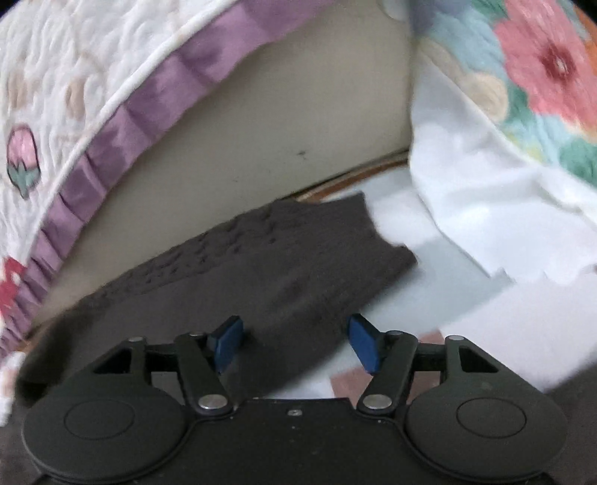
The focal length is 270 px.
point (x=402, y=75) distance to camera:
8.2 in.
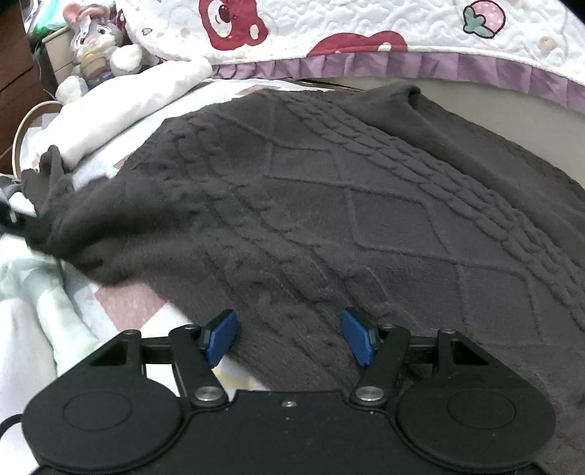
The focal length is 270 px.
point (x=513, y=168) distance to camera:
9.1 in.
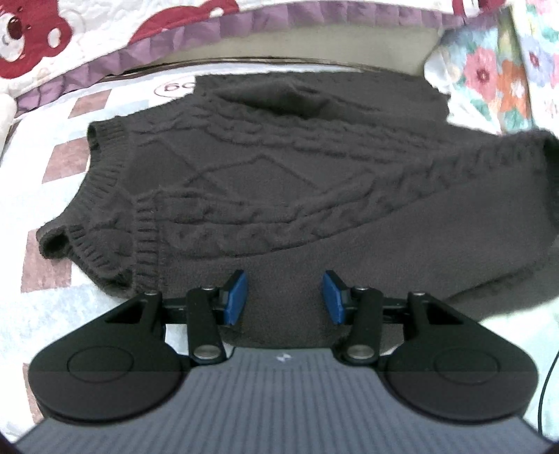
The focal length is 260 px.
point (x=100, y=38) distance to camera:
11.2 in.
